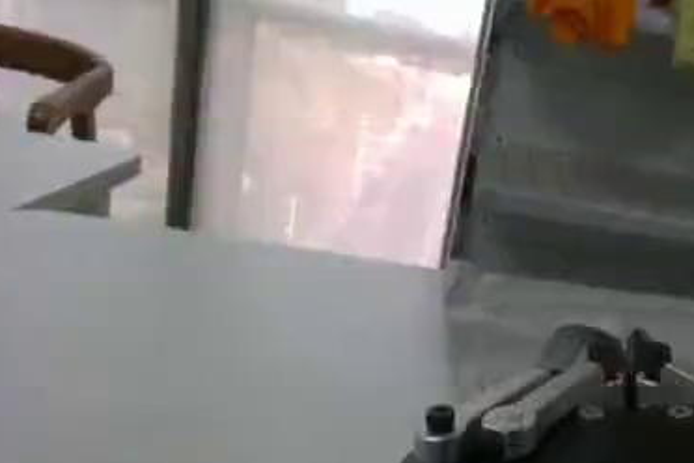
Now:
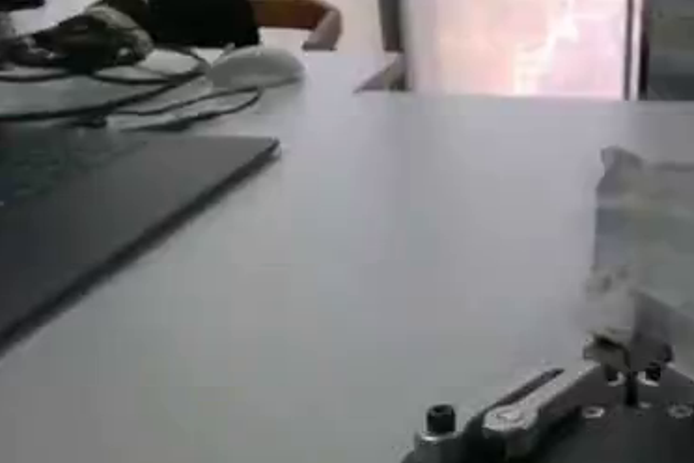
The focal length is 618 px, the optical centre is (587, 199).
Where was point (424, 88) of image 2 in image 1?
[217, 172]
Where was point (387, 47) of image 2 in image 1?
[177, 119]
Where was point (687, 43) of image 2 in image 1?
[523, 178]
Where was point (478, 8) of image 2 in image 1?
[300, 95]
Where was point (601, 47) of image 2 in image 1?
[434, 159]
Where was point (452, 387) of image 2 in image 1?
out of view
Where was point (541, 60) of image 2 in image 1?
[365, 163]
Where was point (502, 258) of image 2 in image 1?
out of view
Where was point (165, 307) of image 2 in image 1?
out of view
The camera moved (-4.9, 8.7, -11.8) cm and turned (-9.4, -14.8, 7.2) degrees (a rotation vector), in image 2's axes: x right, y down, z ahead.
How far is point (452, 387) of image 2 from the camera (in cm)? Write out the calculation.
In image 1: out of view, so can't triangulate
Estimated depth: about 27.1 cm
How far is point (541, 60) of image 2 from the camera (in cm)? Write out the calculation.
In image 1: (365, 163)
Lens distortion: small
Without the rotation = (365, 163) rotated by (9.4, 14.8, -7.2) degrees = (522, 82)
Shift in y = 82 - 60 = 22 px
Pixels from centre = 82 - 199 = -117 px
Depth = (focal length * move down - pixels from centre * move ahead) / shift = (618 * 8.7 - (-117) * (-11.8)) / 22 = (5376.6 - 1380.6) / 22 = 3996 / 22 = 181.6 cm
